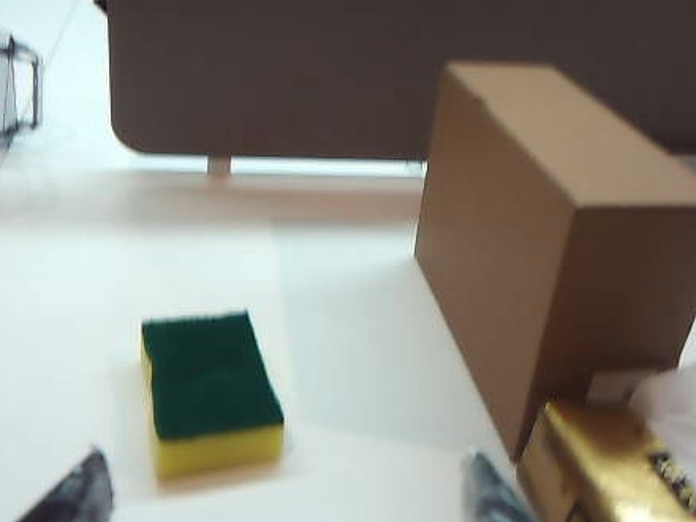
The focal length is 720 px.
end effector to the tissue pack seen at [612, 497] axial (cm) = 16.8
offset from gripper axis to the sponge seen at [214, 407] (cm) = 7.3 left and 22.1 down
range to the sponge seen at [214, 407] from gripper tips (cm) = 32.7
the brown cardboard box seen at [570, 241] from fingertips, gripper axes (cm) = 11.5 right, 12.0 down and 24.4 forward
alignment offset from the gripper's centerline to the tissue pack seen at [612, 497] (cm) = 13.0 right and 21.6 down
